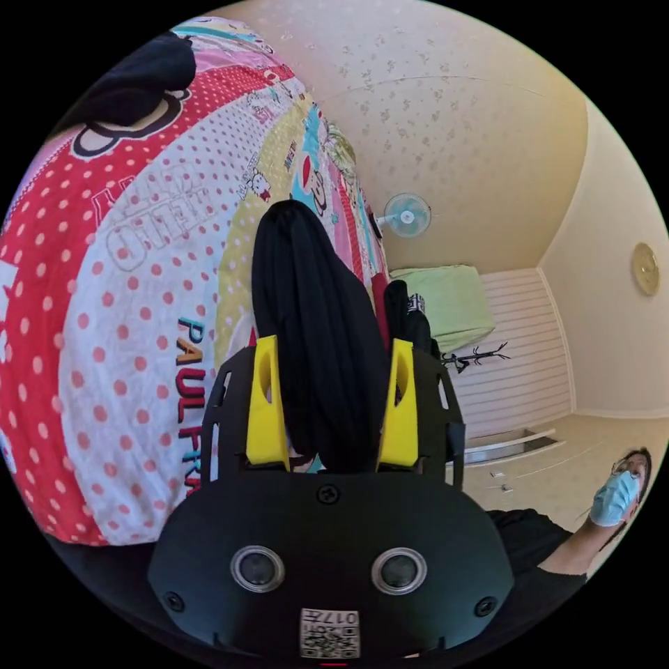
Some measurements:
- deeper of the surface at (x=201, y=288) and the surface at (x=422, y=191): the surface at (x=422, y=191)
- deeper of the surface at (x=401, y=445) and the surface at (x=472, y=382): the surface at (x=472, y=382)
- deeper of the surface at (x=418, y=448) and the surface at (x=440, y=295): the surface at (x=440, y=295)
